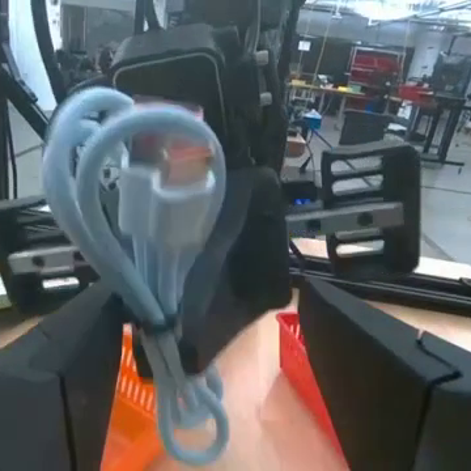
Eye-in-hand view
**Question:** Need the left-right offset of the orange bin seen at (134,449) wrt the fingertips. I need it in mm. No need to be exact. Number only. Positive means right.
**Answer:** -43

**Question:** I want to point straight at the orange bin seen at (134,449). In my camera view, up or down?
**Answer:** down

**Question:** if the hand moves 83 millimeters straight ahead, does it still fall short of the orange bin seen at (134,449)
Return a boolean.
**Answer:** True

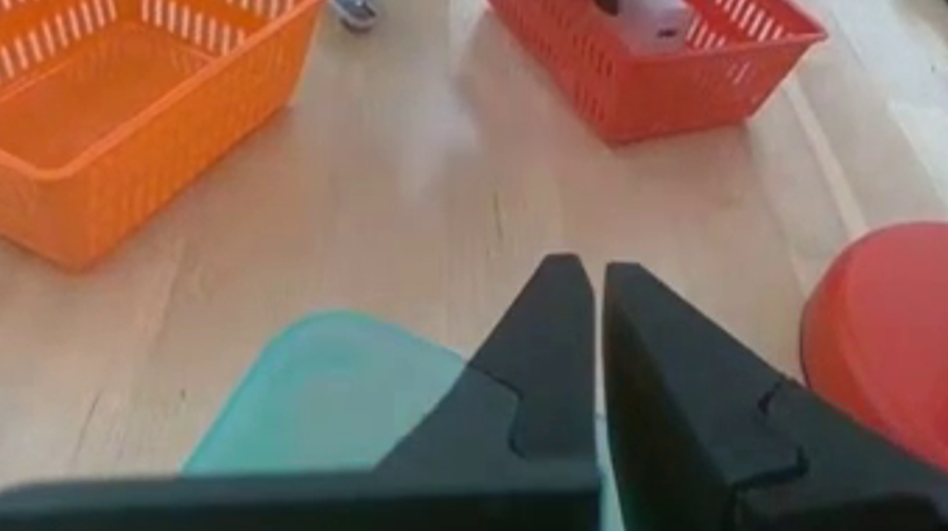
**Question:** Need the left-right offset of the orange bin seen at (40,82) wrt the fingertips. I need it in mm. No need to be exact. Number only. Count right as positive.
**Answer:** -206

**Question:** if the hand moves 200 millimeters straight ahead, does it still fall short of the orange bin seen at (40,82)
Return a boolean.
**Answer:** True

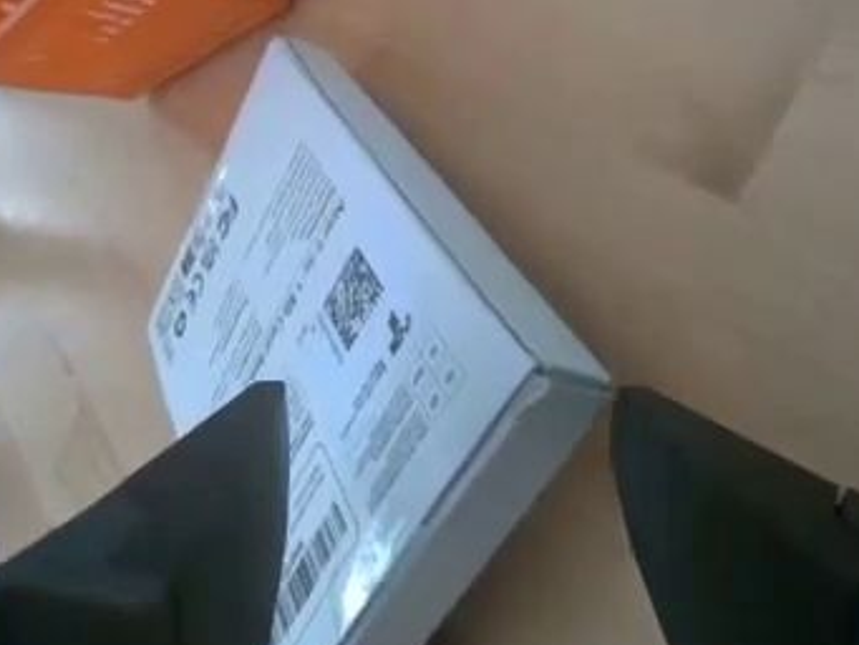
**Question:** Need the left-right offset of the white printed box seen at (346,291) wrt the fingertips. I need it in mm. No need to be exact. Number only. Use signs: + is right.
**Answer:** -20

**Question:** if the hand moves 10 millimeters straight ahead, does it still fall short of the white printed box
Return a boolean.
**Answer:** True

